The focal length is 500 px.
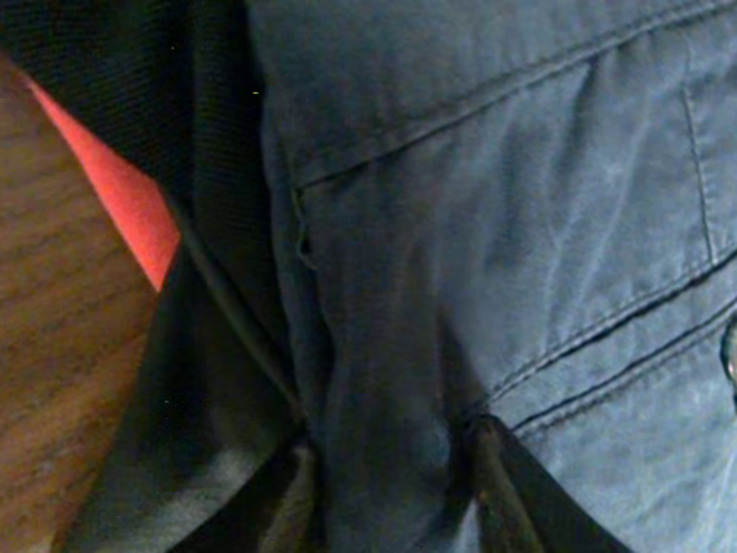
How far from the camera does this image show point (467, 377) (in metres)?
0.09

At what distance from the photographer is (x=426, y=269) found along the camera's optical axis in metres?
0.09

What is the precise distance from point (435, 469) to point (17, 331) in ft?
0.25

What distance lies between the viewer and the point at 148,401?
90 millimetres

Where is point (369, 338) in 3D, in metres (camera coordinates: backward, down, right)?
(-0.087, 0.011, 0.000)

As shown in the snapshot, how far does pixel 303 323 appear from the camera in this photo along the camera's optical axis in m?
0.09

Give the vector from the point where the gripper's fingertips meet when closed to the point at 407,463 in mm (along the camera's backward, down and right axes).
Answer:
(6, -1, 1)

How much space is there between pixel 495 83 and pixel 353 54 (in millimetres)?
27

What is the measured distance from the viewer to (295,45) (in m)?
0.08

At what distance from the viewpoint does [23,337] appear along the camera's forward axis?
8.6 cm

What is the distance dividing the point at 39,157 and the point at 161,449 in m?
0.05

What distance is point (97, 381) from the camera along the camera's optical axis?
9.1cm

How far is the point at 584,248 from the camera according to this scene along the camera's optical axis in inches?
4.01

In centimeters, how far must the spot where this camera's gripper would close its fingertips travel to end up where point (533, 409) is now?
2.9

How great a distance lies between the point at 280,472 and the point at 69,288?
0.05m

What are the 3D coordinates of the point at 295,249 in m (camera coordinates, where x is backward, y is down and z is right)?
(-0.086, -0.005, -0.012)

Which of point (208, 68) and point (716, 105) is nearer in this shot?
point (208, 68)

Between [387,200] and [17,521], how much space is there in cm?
8.2

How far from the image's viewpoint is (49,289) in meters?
0.09

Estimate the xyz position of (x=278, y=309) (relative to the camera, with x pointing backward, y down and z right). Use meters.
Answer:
(-0.089, 0.006, -0.016)

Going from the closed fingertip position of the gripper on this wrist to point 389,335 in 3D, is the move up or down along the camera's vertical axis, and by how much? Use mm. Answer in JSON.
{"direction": "up", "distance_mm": 24}

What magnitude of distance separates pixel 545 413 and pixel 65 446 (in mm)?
90

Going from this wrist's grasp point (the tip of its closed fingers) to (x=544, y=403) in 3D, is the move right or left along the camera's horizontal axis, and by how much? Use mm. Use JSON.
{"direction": "right", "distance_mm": 31}

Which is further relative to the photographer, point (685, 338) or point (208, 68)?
point (685, 338)

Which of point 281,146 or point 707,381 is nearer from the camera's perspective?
point 281,146
